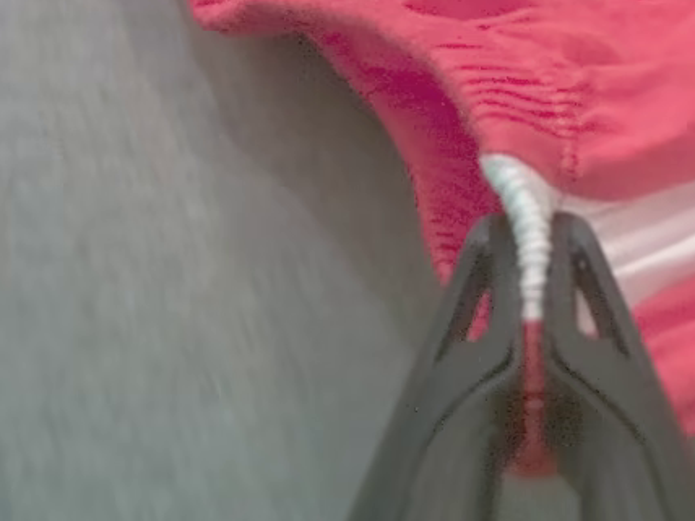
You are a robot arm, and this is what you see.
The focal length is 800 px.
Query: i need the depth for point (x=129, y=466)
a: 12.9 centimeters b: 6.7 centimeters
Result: a
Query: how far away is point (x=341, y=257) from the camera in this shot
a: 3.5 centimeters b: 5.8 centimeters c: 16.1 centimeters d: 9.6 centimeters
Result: c
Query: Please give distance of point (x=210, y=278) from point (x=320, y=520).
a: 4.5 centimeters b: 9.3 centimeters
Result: a
